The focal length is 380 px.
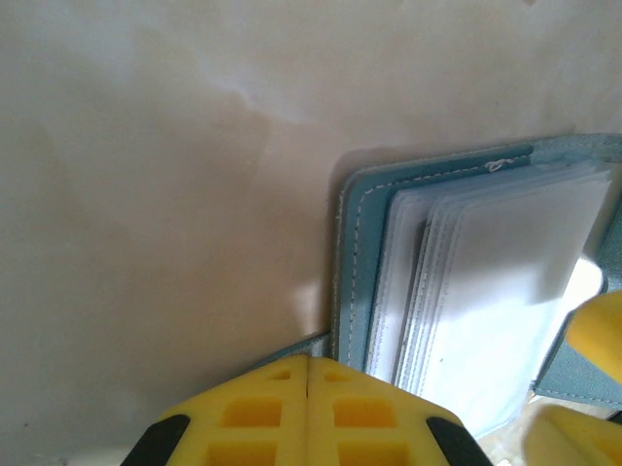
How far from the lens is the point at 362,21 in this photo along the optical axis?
0.207 feet

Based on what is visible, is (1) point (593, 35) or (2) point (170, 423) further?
(1) point (593, 35)

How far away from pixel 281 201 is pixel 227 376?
0.041m

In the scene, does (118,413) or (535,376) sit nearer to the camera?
(118,413)

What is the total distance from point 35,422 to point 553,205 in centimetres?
12.0

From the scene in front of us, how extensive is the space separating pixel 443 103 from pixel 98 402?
0.295 feet

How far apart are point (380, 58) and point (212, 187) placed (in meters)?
0.037

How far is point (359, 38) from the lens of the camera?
6.4 cm

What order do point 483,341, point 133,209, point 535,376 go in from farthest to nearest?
point 535,376
point 483,341
point 133,209

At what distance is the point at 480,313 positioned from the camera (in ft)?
0.329

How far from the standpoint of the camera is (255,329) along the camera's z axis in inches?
3.21

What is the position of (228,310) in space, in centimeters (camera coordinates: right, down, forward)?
(-1.5, 1.5, 7.6)

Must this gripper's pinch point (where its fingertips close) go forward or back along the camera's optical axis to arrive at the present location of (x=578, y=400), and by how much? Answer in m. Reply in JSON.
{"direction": "forward", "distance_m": 0.063}

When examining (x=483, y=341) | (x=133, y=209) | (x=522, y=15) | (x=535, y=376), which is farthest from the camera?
(x=535, y=376)

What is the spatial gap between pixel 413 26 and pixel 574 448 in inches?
3.11

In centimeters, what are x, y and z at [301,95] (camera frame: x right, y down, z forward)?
(0.0, -2.3, 6.4)

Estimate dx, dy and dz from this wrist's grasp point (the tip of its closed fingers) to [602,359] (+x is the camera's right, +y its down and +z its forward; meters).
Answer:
(0.076, -0.002, 0.004)

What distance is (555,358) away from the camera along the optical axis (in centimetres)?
14.8

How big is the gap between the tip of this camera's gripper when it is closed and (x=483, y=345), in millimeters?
53

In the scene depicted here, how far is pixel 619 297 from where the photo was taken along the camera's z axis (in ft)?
0.308

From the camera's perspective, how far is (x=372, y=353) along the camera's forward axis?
0.092m

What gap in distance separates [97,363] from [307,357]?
44mm

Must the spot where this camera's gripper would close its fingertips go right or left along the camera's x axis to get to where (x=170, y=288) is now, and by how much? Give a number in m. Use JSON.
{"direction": "left", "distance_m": 0.024}

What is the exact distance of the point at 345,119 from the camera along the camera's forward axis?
7.0 centimetres

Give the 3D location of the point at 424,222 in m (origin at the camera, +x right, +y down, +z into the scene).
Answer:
(0.024, -0.003, 0.078)

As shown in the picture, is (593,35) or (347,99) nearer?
(347,99)

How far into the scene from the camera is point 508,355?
0.399 ft
